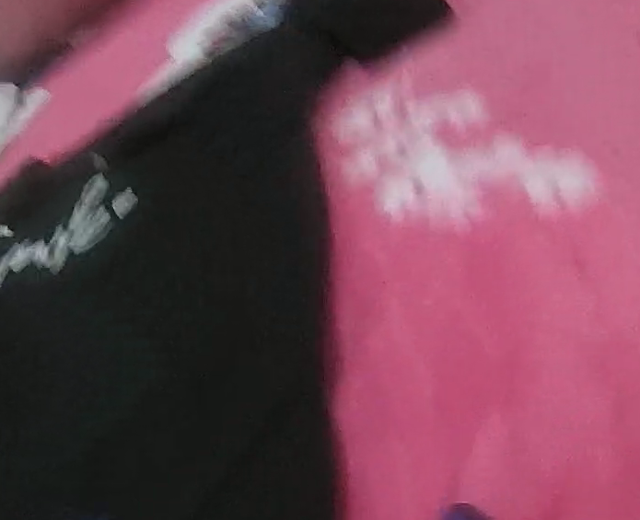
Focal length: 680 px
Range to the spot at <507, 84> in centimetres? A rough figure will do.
about 31 cm
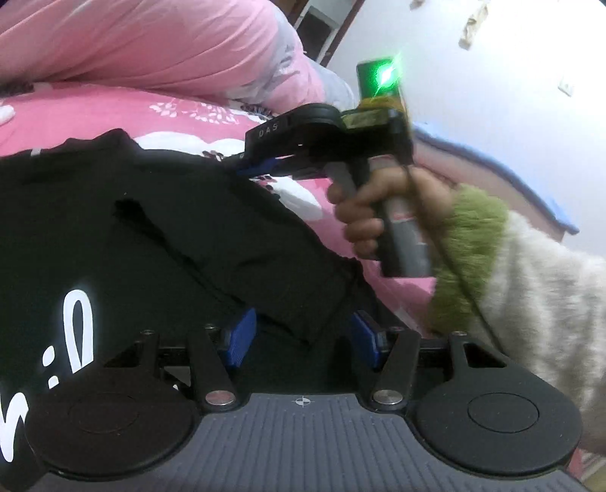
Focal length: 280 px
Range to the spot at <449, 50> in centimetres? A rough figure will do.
about 112 cm
